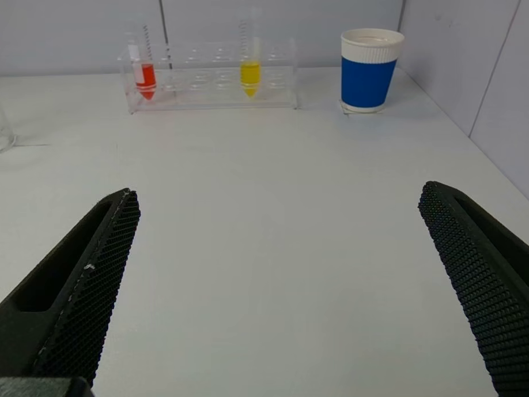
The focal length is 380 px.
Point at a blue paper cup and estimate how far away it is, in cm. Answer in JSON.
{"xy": [371, 45], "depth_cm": 43.9}
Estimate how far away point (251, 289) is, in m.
0.273
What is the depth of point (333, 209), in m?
0.344
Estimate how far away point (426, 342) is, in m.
0.234
